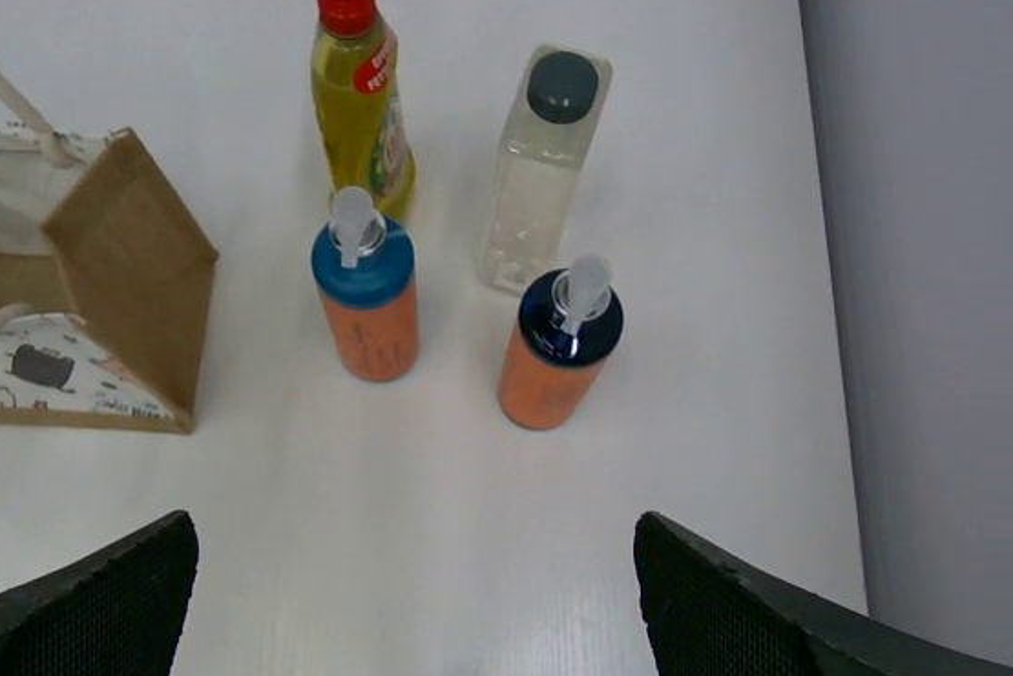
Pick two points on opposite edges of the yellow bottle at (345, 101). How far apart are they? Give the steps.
Actual size ≈ 4.7 cm
Opposite edges: (314, 106), (396, 94)
Apparent size = √((396 - 314)² + (106 - 94)²) = 83 px
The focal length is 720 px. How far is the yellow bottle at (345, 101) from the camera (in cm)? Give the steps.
Depth = focal length × actual size / apparent size = 720 × 4.7 / 83 = 40.8 cm
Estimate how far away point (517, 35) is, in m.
0.587
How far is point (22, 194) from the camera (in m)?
0.445
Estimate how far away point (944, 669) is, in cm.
7.2
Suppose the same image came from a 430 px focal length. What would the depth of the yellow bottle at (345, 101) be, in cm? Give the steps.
Depth = focal length × actual size / apparent size = 430 × 4.7 / 83 = 24.3 cm
